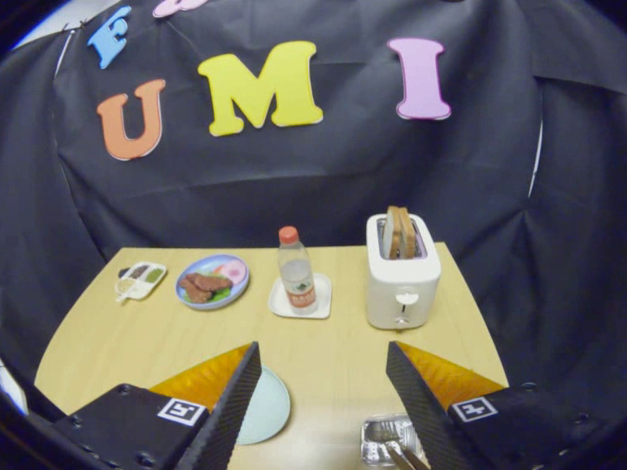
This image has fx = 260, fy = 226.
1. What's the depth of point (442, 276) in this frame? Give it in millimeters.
591 millimeters.
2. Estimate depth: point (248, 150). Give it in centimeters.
72 centimeters.
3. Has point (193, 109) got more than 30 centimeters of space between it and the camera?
Yep.
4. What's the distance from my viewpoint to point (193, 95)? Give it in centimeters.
63 centimeters.
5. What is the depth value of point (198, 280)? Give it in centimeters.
61 centimeters.
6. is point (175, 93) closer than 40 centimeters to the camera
Nope.
